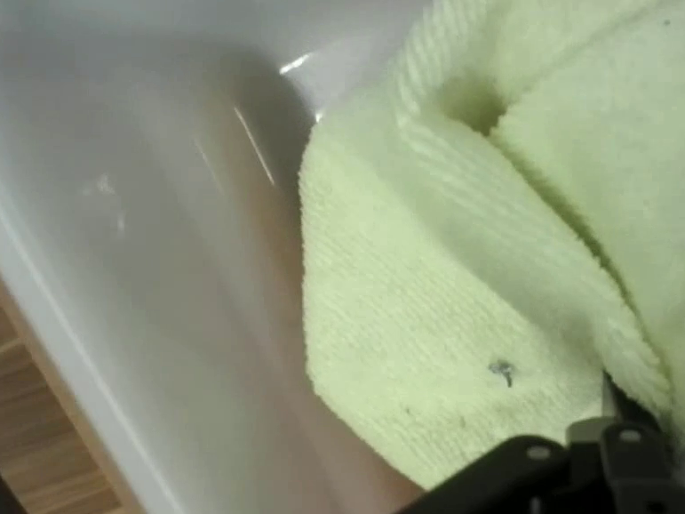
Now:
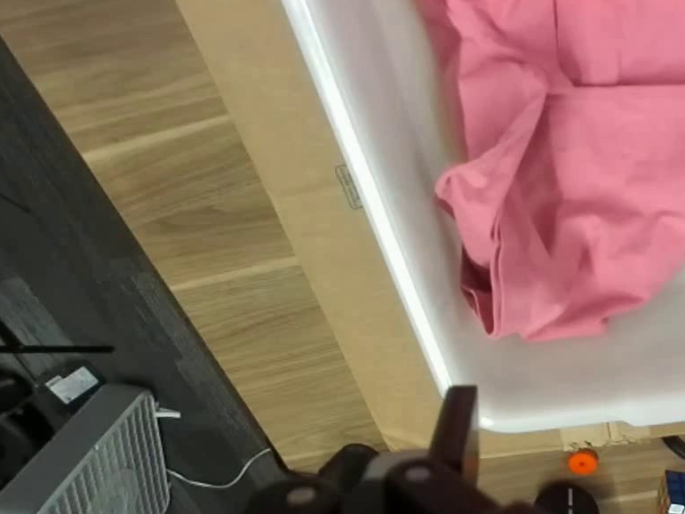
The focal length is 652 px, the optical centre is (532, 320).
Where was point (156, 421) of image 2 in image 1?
out of view
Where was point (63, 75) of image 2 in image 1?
[30, 458]
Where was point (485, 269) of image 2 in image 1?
out of view
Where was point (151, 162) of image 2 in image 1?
out of view
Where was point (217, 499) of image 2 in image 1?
out of view
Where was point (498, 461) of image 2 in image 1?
out of view
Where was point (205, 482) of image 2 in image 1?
out of view
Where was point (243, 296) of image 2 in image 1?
out of view
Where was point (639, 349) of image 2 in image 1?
out of view
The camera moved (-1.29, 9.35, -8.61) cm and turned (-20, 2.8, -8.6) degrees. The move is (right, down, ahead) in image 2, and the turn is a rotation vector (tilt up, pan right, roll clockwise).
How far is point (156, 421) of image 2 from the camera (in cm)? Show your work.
Same point in image 1: out of view, so can't triangulate
Depth by eye ≈ 197.6 cm
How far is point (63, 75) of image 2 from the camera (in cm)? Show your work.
Same point in image 1: (30, 458)
Lens distortion: small
Corrected for the turn = (30, 458) rotated by (20, -2.8, 8.6) degrees = (-25, 146)
Shift in x = -25 - 63 = -88 px
Pixels from centre = -25 - 532 = -557 px
Depth = (focal length · move right - pixels from centre · move ahead) / shift = (652 · (-1.29) - (-557) · (-8.61)) / (-88) = (-841.08 - 4795.77) / (-88) = -5636.85 / (-88) = 64.1 cm
